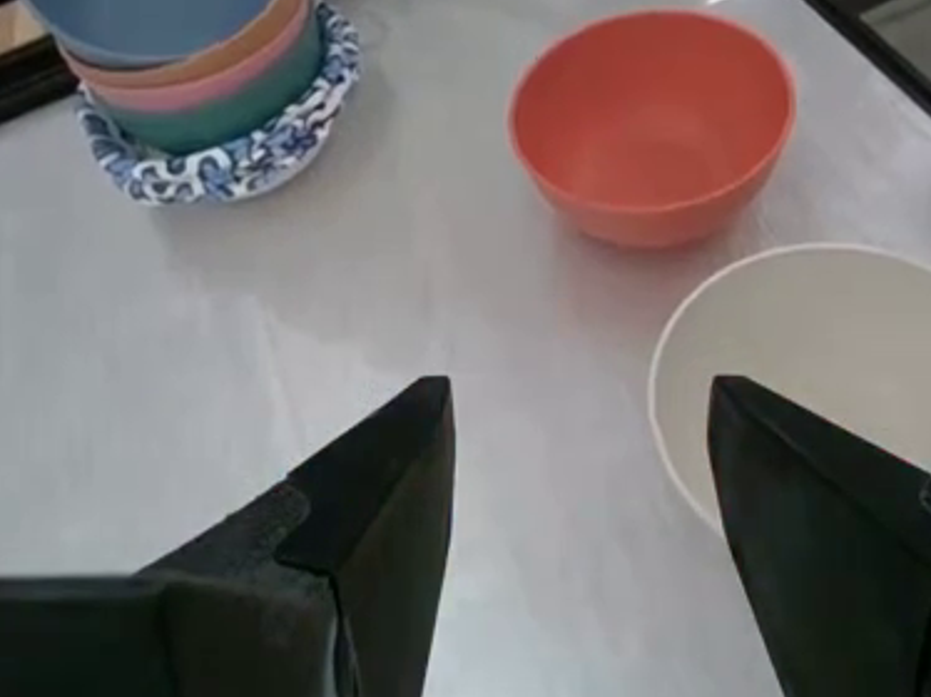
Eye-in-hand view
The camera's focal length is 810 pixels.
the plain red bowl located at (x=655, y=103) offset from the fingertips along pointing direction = 0.410 meters
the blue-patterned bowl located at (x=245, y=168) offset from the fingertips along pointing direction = 0.382 meters
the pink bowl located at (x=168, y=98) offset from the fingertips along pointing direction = 0.376 meters
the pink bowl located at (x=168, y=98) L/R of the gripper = left
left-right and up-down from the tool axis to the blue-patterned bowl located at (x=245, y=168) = left 0.169 meters and down 0.048 meters
